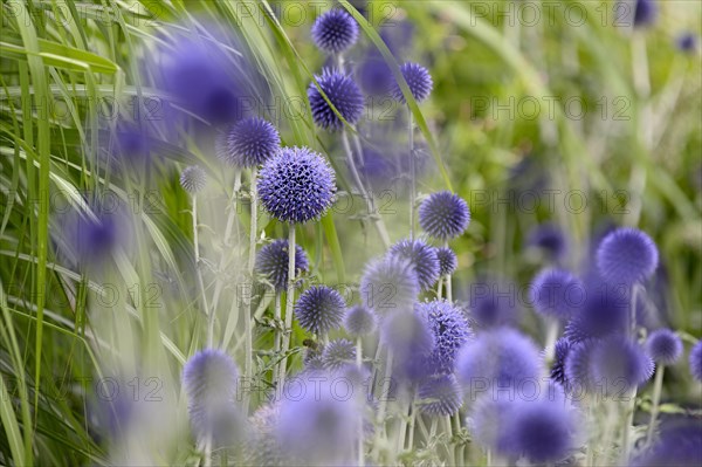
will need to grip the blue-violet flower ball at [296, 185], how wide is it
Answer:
about 4.2 cm
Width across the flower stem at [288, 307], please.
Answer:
about 0.3 cm
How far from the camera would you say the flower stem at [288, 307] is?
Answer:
about 76.4 cm
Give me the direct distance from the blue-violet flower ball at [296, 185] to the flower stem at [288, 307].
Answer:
about 6.6 cm
